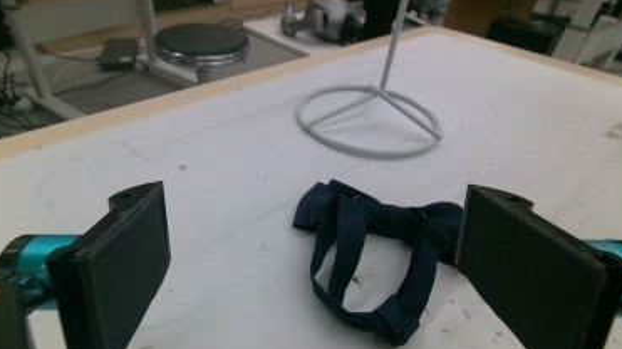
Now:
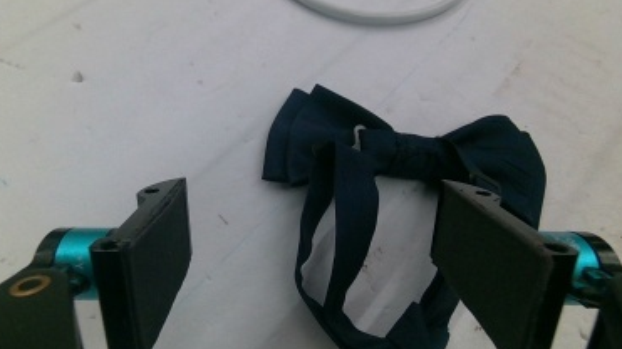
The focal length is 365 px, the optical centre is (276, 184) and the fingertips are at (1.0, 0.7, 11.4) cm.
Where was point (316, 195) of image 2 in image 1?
[328, 231]
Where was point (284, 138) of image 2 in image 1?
[308, 203]
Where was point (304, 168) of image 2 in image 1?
[321, 218]
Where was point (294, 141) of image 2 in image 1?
[314, 205]
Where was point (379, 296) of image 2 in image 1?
[369, 302]
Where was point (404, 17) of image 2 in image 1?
[393, 153]
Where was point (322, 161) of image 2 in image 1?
[332, 209]
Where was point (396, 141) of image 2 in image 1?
[380, 206]
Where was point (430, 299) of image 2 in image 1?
[402, 292]
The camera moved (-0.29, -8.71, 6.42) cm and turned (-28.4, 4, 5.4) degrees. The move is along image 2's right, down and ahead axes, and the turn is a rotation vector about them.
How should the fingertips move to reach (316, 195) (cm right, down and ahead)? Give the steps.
Same point in image 1: (328, 231)
Lens distortion: small
With the camera's turn undone = (328, 231) rotated by (28.4, -4, -5.4) degrees = (300, 40)
Shift in y = 40 - 195 = -155 px
Pixels from centre = 40 - 184 = -144 px
Depth = (focal length * move down - pixels from centre * move ahead) / shift = (365 * (-8.71) - (-144) * 6.42) / (-155) = (-3179.15 - (-924.48)) / (-155) = -2254.67 / (-155) = 14.5 cm
Right of the camera = (x - centre x) * depth / focal length = (316 - 276) * 14.5 / 365 = 1.6 cm
Down from the camera = (y - centre y) * depth / focal length = (195 - 184) * 14.5 / 365 = 0.4 cm
From the fingertips = (right, down, depth) - fingertips = (1.6, 0.4, 14.5) - (1.0, 0.7, 11.4) = (0.6, -0.3, 3.1) cm
Is that point where the fingertips would close? no
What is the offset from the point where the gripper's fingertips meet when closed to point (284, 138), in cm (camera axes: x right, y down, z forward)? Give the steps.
Same point in image 1: (308, 203)
Lens distortion: small
With the camera's turn undone = (308, 203) rotated by (28.4, -4, -5.4) degrees = (276, 9)
Shift in y = 9 - 138 = -129 px
Pixels from centre = 9 - 184 = -175 px
Depth = (focal length * move down - pixels from centre * move ahead) / shift = (365 * (-8.71) - (-175) * 6.42) / (-129) = (-3179.15 - (-1123.5)) / (-129) = -2055.65 / (-129) = 15.9 cm
Right of the camera = (x - centre x) * depth / focal length = (284 - 276) * 15.9 / 365 = 0.3 cm
Down from the camera = (y - centre y) * depth / focal length = (138 - 184) * 15.9 / 365 = -2.0 cm
From the fingertips = (right, down, depth) - fingertips = (0.3, -2.0, 15.9) - (1.0, 0.7, 11.4) = (-0.7, -2.7, 4.5) cm
Is that point where the fingertips would close? no
